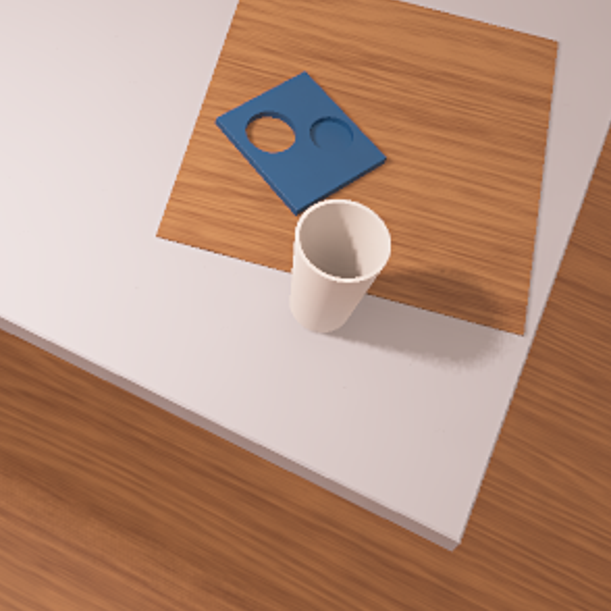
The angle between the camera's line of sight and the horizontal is 61 degrees.
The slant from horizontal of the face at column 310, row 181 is 0 degrees.
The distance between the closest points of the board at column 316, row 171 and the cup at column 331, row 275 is 6.1cm.
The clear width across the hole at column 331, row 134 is 4.0cm.
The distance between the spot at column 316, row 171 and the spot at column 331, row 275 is 10.6cm.
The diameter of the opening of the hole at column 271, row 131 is 4.6cm.
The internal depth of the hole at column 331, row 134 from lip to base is 0.7cm.
